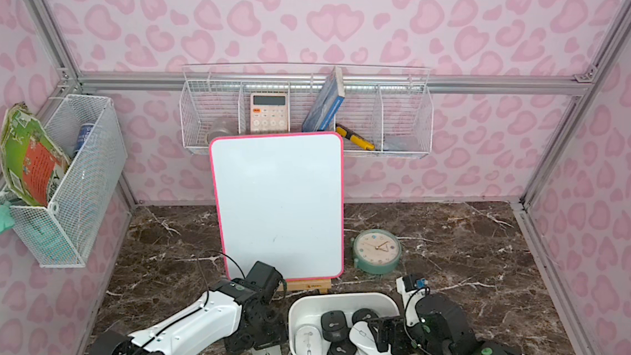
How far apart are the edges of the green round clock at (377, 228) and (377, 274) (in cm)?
12.6
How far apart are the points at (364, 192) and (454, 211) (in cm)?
26.7
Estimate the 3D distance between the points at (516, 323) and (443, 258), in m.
0.23
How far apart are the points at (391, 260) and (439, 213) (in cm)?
26.3
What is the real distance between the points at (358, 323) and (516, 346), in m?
0.37
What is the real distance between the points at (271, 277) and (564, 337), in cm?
70.3
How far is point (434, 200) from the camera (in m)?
1.25
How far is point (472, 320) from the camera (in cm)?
97.5
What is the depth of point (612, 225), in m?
0.95
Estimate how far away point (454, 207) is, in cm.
122.3
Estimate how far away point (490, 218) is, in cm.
119.1
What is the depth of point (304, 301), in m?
0.94
